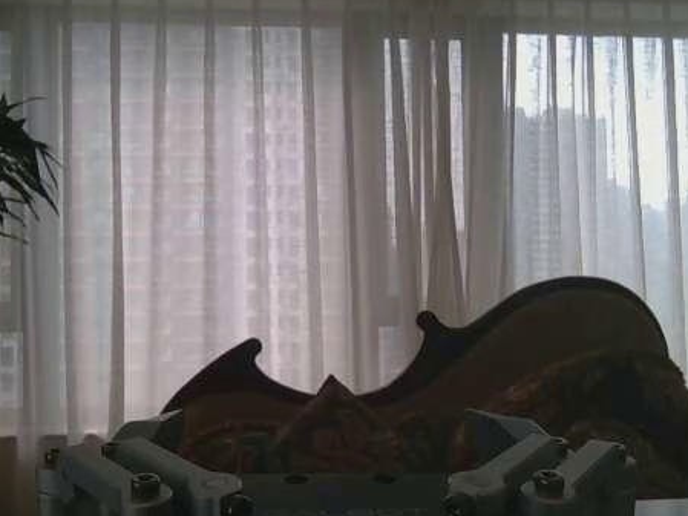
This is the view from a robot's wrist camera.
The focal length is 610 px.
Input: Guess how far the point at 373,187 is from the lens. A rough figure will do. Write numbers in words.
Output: two hundred fifty-three centimetres
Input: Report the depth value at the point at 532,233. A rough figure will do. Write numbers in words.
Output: two hundred sixty-five centimetres
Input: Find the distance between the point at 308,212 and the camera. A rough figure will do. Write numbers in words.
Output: two hundred forty-seven centimetres
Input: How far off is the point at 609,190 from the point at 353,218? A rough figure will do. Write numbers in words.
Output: one hundred fourteen centimetres
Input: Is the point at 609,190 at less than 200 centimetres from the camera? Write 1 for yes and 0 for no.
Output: 0
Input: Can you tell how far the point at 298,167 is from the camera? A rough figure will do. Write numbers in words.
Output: two hundred forty-nine centimetres
